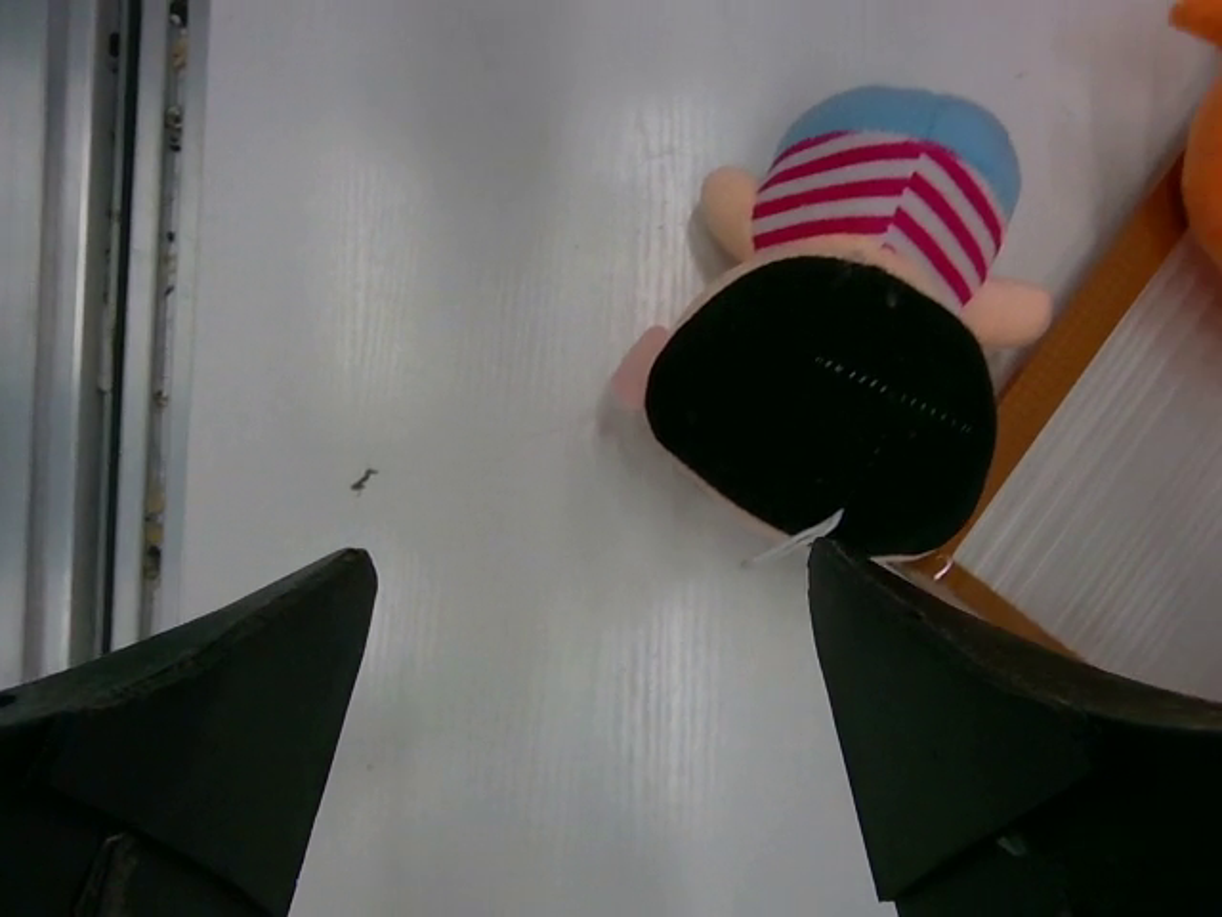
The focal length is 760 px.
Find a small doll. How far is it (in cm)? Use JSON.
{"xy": [821, 386], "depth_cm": 21.1}
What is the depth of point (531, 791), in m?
0.304
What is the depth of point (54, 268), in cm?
29.5
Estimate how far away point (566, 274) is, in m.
0.306
